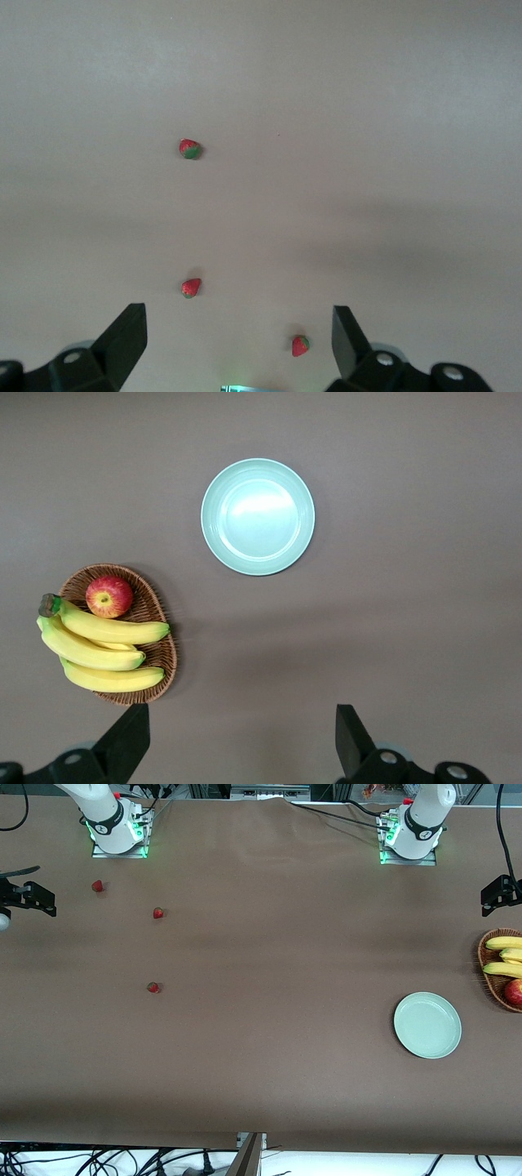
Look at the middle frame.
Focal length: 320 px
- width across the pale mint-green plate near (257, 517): 19.7 cm
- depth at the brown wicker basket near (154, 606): 57.8 cm
